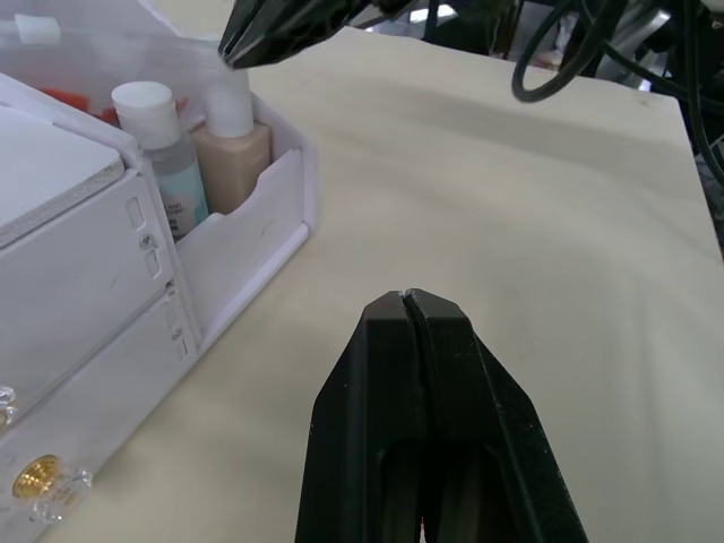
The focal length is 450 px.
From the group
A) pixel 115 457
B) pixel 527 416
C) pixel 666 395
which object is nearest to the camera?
pixel 527 416

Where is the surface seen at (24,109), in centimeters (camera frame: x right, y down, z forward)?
(-11.4, -5.3, 15.2)

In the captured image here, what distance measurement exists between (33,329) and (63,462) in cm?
6.1

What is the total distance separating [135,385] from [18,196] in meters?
0.090

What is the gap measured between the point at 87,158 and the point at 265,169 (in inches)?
5.10

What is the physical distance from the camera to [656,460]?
20.4cm

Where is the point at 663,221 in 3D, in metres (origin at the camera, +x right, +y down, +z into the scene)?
(0.239, -0.035, 0.349)

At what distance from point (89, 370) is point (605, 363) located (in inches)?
9.66

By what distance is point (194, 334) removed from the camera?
209 mm

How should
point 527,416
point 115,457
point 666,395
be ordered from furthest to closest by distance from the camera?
1. point 666,395
2. point 115,457
3. point 527,416

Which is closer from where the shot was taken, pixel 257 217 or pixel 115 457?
pixel 115 457

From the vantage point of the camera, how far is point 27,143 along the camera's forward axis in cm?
14.0

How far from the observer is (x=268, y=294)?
0.862 feet

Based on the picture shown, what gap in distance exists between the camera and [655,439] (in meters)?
0.212

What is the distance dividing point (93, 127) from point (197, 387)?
12.5 centimetres

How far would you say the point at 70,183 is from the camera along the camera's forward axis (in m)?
0.127

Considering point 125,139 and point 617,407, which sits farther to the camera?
point 617,407

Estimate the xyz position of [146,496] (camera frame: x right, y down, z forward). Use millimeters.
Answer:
(-86, 92, 178)

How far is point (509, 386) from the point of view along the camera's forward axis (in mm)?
66

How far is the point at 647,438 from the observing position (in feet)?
0.696

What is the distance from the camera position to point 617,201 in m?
0.362

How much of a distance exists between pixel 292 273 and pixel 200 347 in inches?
3.02

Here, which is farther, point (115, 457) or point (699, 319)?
point (699, 319)
